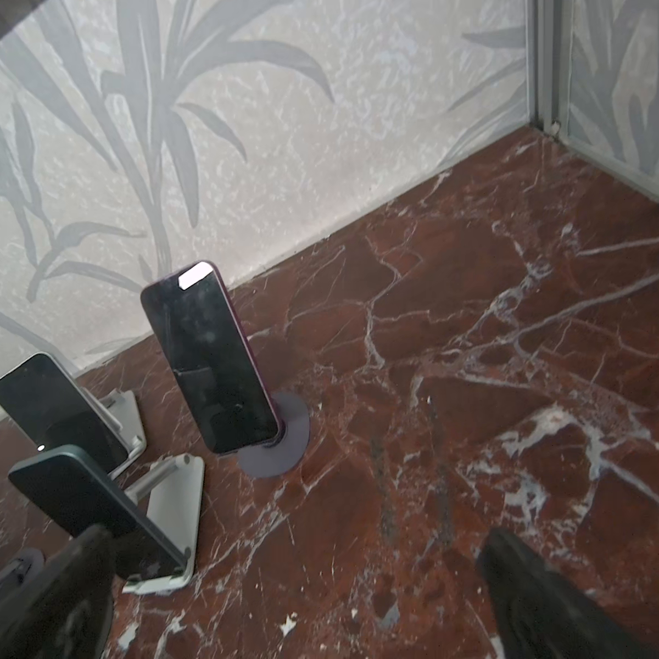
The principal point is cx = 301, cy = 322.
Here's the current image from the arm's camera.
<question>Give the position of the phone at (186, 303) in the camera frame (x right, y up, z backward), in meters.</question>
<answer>(-0.083, 0.021, -0.295)</answer>
